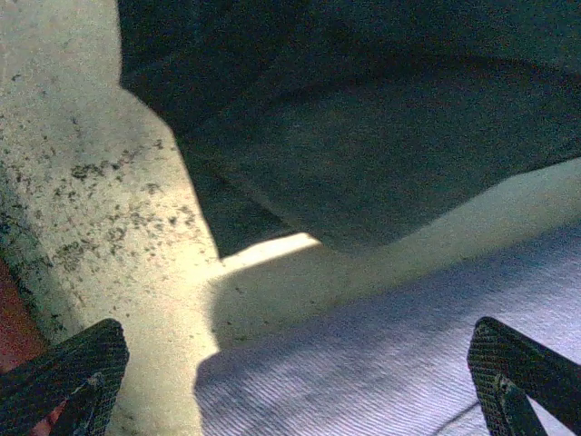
**Question:** If the dark garment at (381, 136) were knocked straight sideways toward the closer of the photo's left and right edges, which edge would it head for, right or left?
**Answer:** Right

**Question:** Once the photo is flipped left to right, which side of the frame holds the dark garment at (381, 136), right or left?
**Answer:** Left

